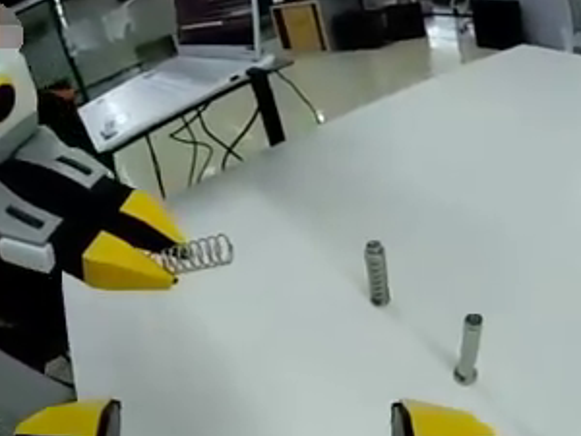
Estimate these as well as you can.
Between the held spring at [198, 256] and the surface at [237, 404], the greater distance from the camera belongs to the surface at [237, 404].
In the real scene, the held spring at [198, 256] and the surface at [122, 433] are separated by 6.8 inches, point to point.
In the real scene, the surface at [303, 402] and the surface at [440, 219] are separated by 9.3 inches, point to point.
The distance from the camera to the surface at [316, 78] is 153.7 inches.
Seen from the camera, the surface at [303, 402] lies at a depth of 10.4 inches.
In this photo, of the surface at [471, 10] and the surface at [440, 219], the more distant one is the surface at [471, 10].
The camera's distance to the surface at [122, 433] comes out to 10.3 inches.
